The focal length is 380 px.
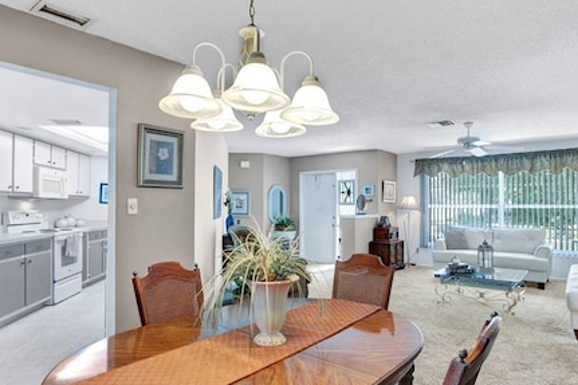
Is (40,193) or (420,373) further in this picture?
(40,193)

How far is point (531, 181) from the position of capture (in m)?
6.63

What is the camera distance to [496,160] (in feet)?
22.3

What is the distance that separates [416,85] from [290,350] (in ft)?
9.42

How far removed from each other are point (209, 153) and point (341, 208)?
4440 millimetres

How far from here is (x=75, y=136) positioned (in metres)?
5.25

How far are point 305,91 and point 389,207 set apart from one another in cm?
645

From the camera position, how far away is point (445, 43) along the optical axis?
262 cm

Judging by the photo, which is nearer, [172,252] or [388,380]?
[388,380]

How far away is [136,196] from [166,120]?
634mm

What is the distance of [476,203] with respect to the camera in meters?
7.12

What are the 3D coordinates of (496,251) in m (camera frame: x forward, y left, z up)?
(6.23, -3.42, -0.98)

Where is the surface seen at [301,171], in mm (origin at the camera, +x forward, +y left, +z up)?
(8337, -259, 456)

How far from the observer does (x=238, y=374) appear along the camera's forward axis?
114 centimetres

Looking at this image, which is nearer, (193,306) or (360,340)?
(360,340)

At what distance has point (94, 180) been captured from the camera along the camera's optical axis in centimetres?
670

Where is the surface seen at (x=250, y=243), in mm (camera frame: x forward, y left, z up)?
(1452, 151, -199)

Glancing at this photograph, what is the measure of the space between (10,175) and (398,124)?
194 inches

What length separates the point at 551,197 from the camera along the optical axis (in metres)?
6.44

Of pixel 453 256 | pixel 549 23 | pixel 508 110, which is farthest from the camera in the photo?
pixel 453 256

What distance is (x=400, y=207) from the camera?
306 inches

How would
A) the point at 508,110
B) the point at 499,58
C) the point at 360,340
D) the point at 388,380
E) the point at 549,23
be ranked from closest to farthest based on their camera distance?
the point at 388,380 < the point at 360,340 < the point at 549,23 < the point at 499,58 < the point at 508,110

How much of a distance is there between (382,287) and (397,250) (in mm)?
5397
